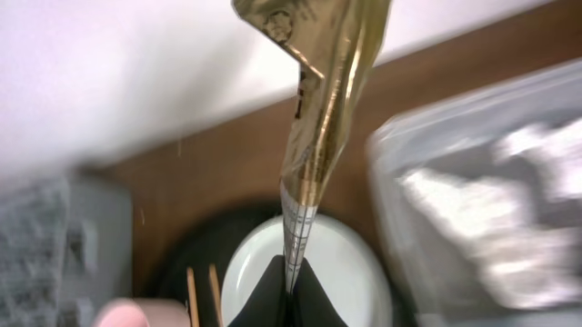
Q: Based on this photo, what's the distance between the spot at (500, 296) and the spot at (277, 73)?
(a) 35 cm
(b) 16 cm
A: (a)
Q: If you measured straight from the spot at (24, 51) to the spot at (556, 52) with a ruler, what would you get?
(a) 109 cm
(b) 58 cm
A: (b)
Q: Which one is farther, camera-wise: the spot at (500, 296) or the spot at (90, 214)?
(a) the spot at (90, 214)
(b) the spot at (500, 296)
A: (a)
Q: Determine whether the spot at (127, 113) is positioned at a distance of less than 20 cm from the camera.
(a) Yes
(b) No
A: (b)
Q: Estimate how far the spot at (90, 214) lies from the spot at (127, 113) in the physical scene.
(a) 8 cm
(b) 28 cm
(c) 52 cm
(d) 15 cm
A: (d)
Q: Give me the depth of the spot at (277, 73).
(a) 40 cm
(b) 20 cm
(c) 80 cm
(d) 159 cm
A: (a)
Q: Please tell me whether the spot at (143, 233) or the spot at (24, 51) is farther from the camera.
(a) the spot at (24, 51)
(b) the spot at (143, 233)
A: (b)
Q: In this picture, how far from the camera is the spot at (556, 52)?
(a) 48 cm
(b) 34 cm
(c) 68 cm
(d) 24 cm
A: (b)
